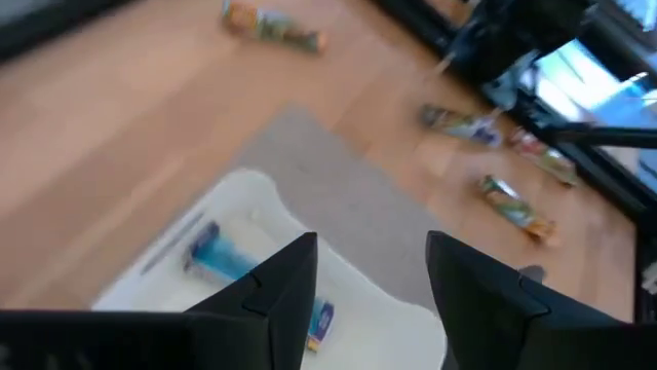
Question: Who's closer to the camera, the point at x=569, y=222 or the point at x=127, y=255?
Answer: the point at x=127, y=255

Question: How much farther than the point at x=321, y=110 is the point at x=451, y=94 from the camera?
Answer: around 0.098 m

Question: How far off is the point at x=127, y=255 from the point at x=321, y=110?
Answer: around 0.240 m

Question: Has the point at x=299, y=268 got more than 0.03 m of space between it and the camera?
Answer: yes

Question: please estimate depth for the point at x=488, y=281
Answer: around 0.070 m

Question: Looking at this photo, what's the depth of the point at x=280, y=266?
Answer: around 0.079 m

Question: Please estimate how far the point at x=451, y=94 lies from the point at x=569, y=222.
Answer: around 0.248 m

